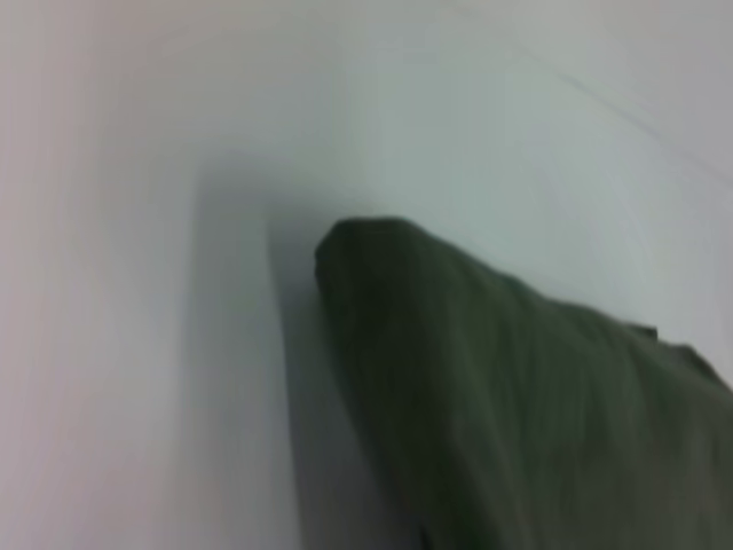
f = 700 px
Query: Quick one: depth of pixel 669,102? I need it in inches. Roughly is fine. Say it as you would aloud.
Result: Twenty-one inches
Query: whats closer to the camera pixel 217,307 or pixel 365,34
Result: Pixel 217,307
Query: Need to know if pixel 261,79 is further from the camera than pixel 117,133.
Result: Yes
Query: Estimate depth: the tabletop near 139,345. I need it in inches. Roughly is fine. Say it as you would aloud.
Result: Seven inches
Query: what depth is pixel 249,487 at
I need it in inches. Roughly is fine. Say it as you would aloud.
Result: Eight inches
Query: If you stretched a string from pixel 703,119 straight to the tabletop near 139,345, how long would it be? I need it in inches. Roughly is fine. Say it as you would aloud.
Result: Twenty-one inches
